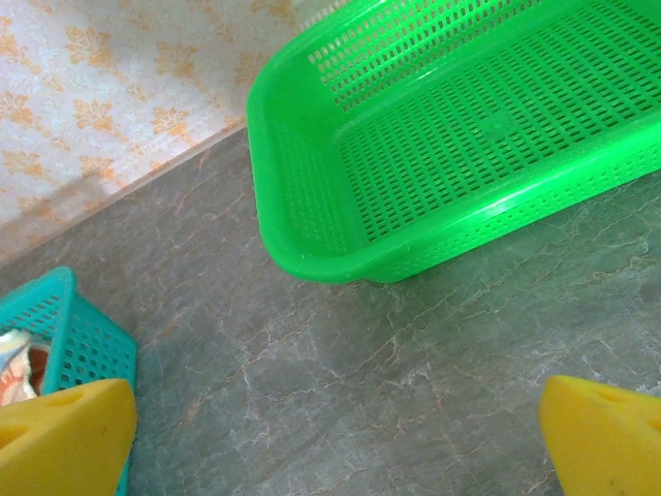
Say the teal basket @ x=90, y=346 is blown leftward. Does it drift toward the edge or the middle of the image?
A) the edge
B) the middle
A) the edge
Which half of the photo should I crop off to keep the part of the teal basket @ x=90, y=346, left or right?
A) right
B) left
A) right
